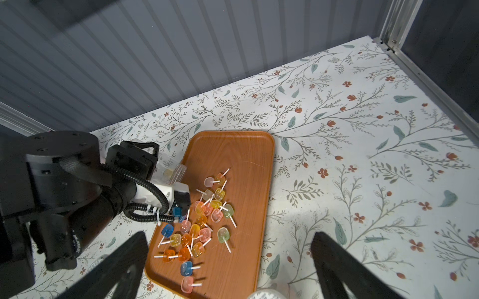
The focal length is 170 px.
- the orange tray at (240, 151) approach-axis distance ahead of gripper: 27.7 cm
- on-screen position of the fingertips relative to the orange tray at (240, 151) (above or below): below
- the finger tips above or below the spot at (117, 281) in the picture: above
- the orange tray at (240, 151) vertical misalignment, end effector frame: down 9.2 cm
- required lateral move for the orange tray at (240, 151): right
